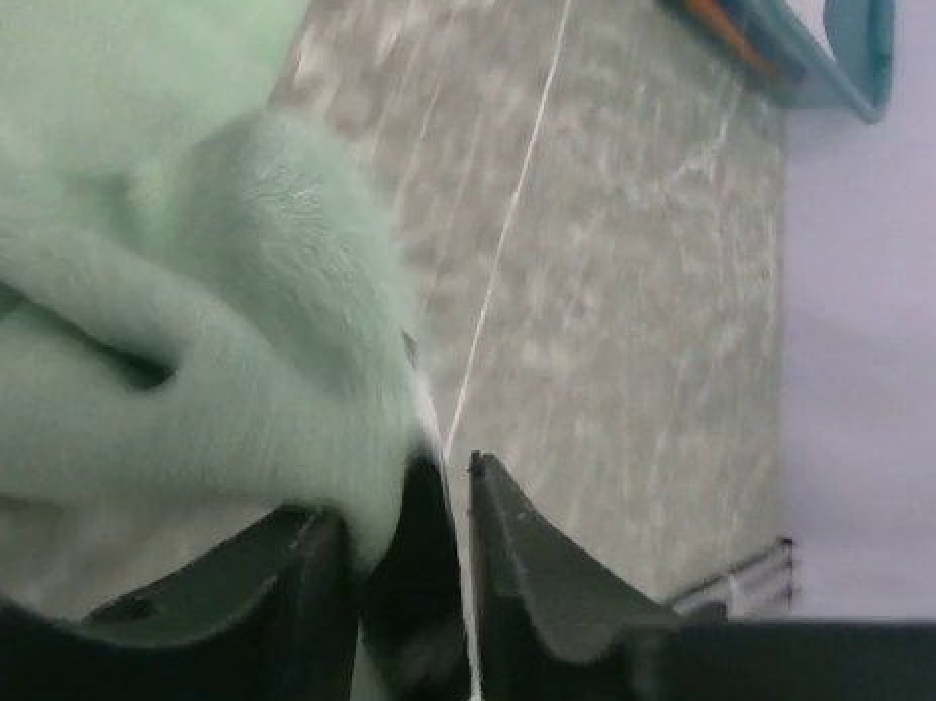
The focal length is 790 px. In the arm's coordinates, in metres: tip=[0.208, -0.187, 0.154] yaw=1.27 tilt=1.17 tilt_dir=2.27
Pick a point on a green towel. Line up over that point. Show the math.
Green towel: pixel (132, 285)
Where the gripper would land: (50, 427)
Error right in the image ≈ -0.023 m, after correcting for the viewing angle (in raw pixels, the point is right of the landing spot)
Error up in the image ≈ 0.036 m
Image right, in the arm's axes = (cos(yaw), sin(yaw)) = (cos(1.27), sin(1.27)) = (0.296, 0.955)
Image up, in the arm's axes = (-sin(yaw), cos(yaw)) = (-0.955, 0.296)
Move = error right * image right + error up * image up = -0.023 * (0.296, 0.955) + 0.036 * (-0.955, 0.296) = (-0.041, -0.011) m
Goal = tip + move = (0.208, -0.187) + (-0.041, -0.011) = (0.167, -0.198) m
Distance to move = sqrt((-0.041)^2 + (-0.011)^2) = 0.042 m
Lined up before the move (within 0.02 m)? 0.042 >= 0.02, so no
